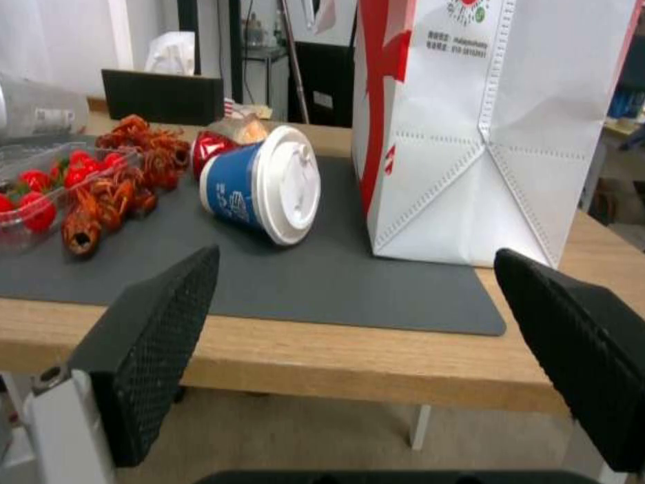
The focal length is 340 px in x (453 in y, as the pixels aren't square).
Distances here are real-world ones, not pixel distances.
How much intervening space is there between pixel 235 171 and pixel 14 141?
445 mm

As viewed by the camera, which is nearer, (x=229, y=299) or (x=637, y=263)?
(x=229, y=299)

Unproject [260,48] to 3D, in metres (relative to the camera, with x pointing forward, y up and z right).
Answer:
(1.842, 0.798, -0.342)

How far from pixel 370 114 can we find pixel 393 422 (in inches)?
41.00

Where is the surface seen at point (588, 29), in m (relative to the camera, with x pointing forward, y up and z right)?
(0.265, 0.128, 0.214)

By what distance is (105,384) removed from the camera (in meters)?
0.067

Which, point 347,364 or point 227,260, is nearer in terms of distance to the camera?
point 347,364

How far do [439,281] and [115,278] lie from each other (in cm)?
29.2

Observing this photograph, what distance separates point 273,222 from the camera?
1.071 ft

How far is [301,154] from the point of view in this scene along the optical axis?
339 millimetres

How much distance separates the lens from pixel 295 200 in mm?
337

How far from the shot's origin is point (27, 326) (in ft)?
0.804

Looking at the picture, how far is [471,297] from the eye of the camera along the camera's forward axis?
0.982ft

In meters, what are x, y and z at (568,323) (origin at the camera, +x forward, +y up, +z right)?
(0.085, -0.016, 0.063)

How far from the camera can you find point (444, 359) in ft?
0.789

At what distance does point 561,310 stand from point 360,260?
253mm

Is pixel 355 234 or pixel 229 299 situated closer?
pixel 229 299

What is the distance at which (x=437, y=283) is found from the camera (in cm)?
31.4

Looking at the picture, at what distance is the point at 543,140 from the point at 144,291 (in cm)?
33.2

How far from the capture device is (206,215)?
0.398 m

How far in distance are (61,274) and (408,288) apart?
1.006 ft
